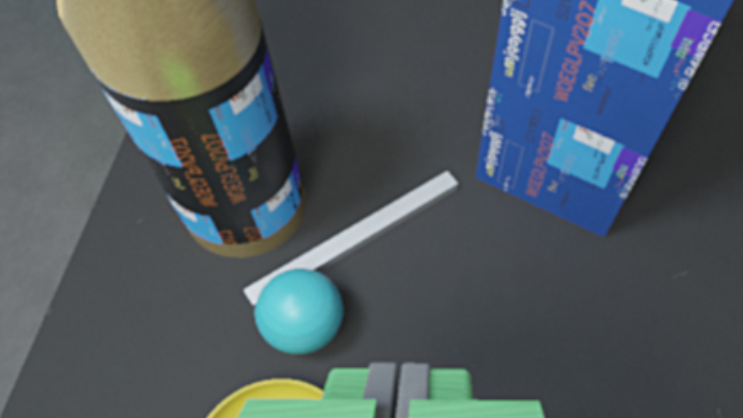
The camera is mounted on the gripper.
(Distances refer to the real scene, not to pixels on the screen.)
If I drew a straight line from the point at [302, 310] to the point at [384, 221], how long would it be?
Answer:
Around 8 cm.
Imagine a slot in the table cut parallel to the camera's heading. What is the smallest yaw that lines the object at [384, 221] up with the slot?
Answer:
Around 62°.
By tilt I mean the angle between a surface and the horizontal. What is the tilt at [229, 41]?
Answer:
Around 90°.
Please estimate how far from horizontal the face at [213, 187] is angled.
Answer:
Around 90°.
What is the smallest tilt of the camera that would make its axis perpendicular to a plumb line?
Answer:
Around 59°.
